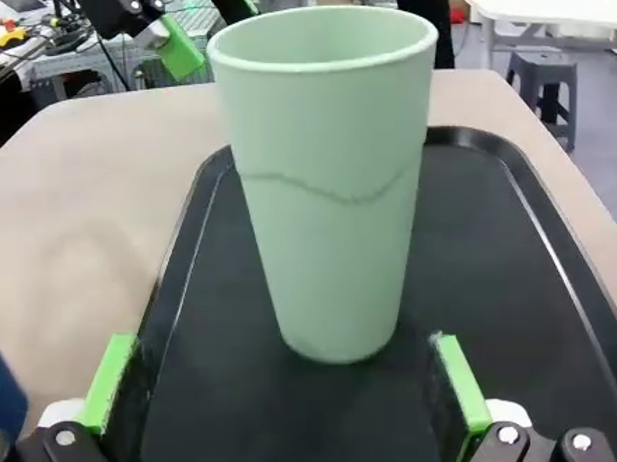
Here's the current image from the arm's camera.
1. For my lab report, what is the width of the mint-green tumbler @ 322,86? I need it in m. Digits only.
0.074
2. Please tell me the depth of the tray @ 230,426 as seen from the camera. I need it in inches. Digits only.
8.8
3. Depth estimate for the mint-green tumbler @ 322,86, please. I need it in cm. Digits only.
16.1
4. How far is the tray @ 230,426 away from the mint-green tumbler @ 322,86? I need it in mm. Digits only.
162
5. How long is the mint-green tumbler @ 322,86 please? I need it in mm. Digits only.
170
